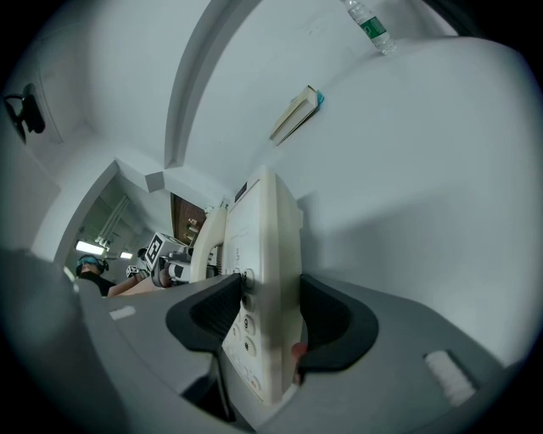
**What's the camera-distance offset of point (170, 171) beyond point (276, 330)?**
approx. 1117mm

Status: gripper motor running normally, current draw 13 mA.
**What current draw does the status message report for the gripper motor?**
The reported current draw is 13 mA.

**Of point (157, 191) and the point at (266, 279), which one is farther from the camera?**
point (157, 191)

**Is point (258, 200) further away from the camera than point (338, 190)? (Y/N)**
N

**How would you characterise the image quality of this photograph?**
Slightly soft, with strong fisheye distortion and dark corners.

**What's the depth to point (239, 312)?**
approx. 92mm

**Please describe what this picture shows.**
A wide-angle view shows a black two-fingered gripper at a white device with round buttons, with a pale surface, a bottle and a person also in view.

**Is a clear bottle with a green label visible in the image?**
Yes, a clear bottle with a green label is visible.

